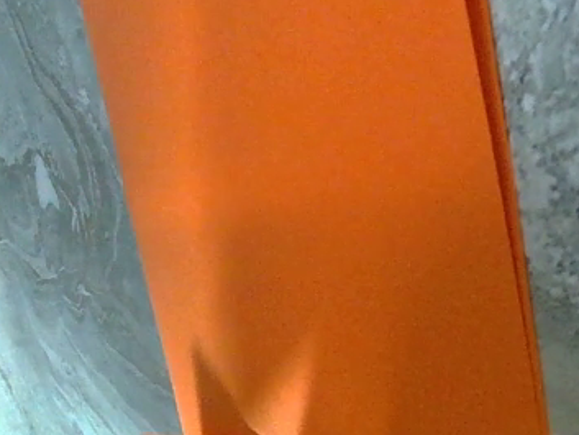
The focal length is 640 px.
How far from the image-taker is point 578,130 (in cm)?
5.8

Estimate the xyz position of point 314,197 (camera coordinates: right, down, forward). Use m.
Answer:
(0.004, -0.003, 0.092)

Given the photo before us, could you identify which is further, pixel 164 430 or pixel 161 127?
pixel 164 430

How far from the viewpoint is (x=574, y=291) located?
0.200 feet

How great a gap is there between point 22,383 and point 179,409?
0.20m

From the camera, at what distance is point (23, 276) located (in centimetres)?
26.8

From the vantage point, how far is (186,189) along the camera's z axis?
0.413ft

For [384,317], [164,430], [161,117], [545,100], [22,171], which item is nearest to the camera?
[545,100]

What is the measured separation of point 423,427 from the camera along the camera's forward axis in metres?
0.08

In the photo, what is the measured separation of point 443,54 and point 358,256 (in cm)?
3.0

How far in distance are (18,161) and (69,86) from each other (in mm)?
72

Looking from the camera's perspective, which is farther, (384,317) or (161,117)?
(161,117)

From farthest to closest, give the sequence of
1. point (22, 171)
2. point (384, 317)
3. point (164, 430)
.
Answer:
point (22, 171) → point (164, 430) → point (384, 317)

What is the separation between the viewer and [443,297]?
7.5cm

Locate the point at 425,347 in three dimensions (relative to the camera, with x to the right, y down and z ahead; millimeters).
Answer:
(17, 16, 79)

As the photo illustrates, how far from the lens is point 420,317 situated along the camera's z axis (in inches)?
3.11

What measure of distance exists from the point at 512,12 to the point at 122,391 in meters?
0.17

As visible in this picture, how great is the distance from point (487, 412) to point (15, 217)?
0.23 m

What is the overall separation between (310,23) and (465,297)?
1.63 inches

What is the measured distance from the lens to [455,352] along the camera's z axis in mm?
75

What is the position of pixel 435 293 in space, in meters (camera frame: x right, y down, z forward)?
(0.018, 0.009, 0.076)

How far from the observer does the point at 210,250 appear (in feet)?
0.40

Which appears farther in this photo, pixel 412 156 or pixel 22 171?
pixel 22 171
